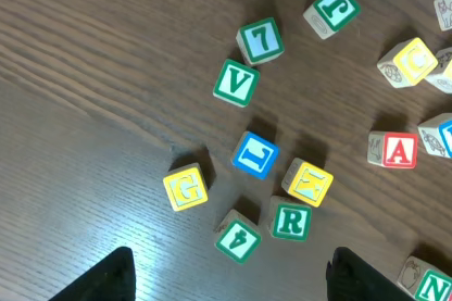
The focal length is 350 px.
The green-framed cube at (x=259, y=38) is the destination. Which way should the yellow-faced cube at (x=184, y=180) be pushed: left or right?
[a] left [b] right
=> [b]
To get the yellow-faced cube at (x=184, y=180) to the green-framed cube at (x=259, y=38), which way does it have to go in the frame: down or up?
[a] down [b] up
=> [b]
